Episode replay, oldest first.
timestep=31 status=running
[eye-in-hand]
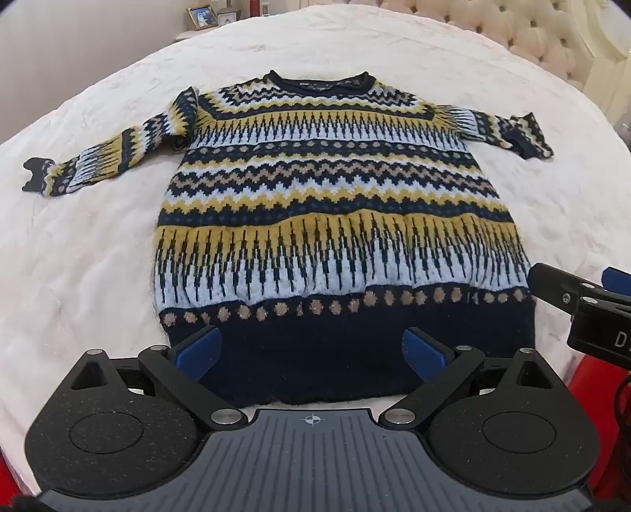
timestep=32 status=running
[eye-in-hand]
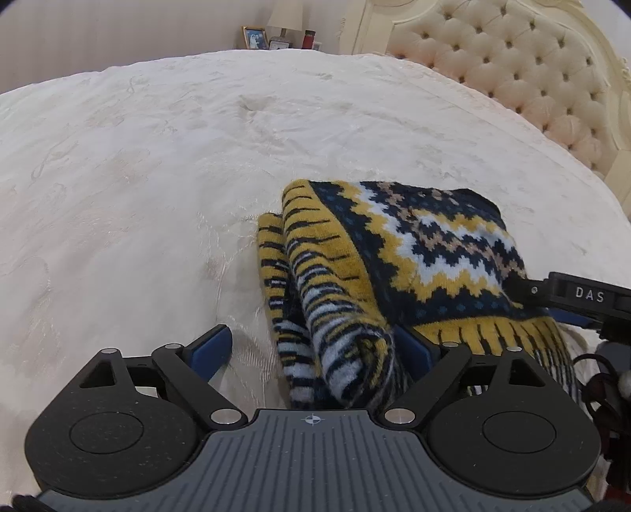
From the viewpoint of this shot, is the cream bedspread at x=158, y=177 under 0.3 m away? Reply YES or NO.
YES
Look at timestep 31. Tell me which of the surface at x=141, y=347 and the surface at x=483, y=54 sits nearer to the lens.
surface at x=141, y=347
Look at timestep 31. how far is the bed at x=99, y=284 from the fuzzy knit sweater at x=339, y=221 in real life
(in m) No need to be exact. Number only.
0.23
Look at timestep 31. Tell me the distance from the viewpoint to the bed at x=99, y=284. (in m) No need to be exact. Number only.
0.21
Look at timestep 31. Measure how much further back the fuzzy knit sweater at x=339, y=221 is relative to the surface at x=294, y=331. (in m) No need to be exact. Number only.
0.06
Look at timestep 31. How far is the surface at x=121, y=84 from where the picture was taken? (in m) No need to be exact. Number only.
0.46
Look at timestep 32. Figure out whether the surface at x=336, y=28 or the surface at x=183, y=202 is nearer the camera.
surface at x=183, y=202
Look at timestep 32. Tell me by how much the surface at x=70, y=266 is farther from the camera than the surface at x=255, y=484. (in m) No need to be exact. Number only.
0.09
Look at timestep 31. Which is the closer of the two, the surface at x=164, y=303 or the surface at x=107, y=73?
surface at x=164, y=303
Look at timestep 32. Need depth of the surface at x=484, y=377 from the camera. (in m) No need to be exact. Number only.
0.08
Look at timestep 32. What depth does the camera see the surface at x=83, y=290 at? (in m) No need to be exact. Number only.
0.13
